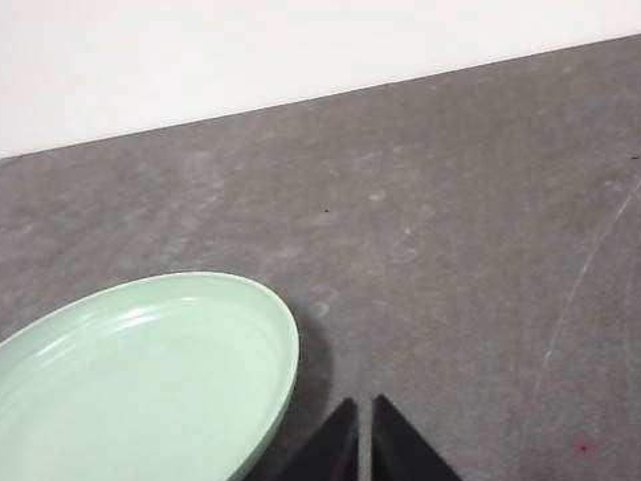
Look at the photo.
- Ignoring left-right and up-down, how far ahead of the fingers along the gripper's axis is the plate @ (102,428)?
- 15.6 cm
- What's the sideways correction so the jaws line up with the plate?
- left 13.4 cm
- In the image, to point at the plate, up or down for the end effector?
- down
